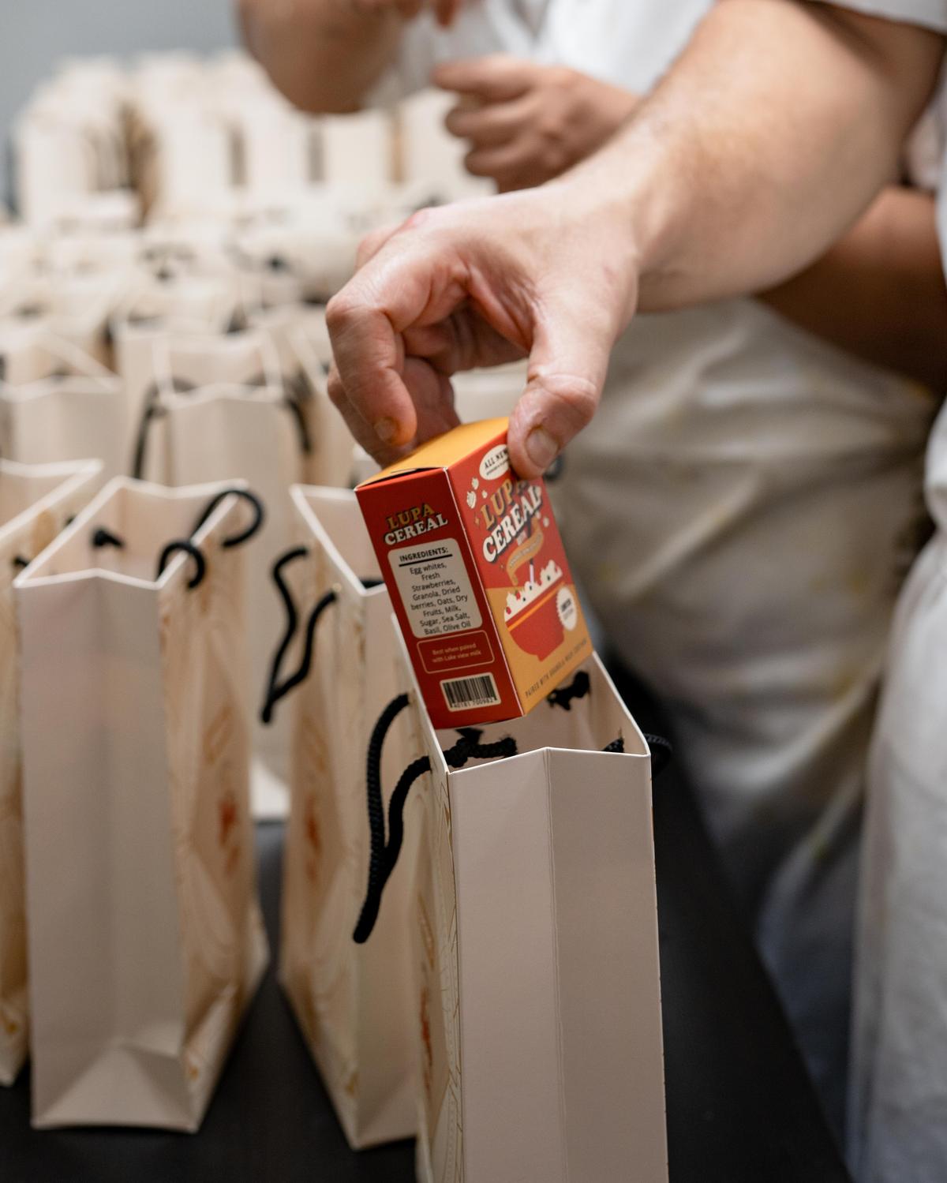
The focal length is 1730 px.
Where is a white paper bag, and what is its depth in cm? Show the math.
Location: (338, 838)
Edge pixels: (324, 492), (362, 1145)
Size in pixels = √((362 − 324)² + (1145 − 492)²) = 654 px
Physical size ≈ 26.3 cm
Distance from the camera = focal length × physical size / size in pixels = 1730 × 26.3 / 654 = 69.6 cm
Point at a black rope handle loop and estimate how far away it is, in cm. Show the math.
Location: (376, 820)
Edge pixels: (362, 943), (393, 699)
Size in pixels = √((393 − 362)² + (943 − 699)²) = 246 px
Physical size ≈ 8.3 cm
Distance from the camera = focal length × physical size / size in pixels = 1730 × 8.3 / 246 = 58.4 cm
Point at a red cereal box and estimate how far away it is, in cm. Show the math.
Location: (474, 578)
Edge pixels: (436, 438), (514, 717)
Size in pixels = √((514 − 436)² + (717 − 438)²) = 290 px
Physical size ≈ 9.4 cm
Distance from the camera = focal length × physical size / size in pixels = 1730 × 9.4 / 290 = 56.1 cm
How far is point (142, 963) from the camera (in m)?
0.694
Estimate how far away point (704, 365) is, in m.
1.024
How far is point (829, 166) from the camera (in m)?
0.784
